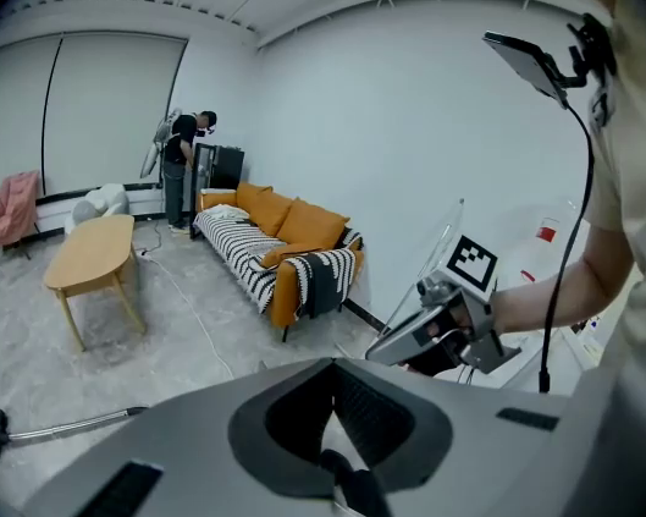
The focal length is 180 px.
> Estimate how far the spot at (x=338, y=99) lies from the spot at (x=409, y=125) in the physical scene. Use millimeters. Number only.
679
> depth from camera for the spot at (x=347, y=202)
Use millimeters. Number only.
1381
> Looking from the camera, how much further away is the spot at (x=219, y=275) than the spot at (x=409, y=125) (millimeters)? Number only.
501
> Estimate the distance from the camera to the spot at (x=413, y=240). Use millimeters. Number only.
1098
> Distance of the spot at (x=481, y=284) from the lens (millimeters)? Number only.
155
